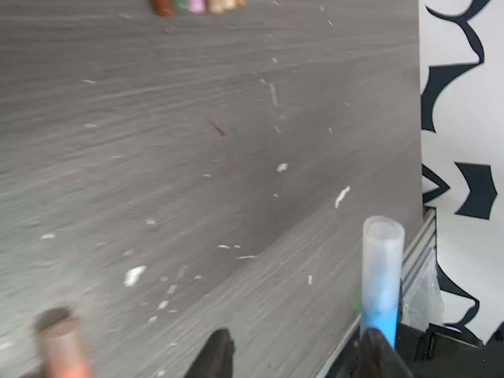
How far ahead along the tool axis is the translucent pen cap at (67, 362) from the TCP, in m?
0.041
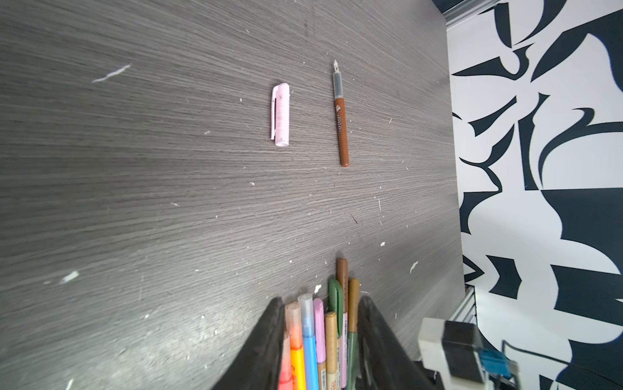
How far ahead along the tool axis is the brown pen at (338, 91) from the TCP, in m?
0.230
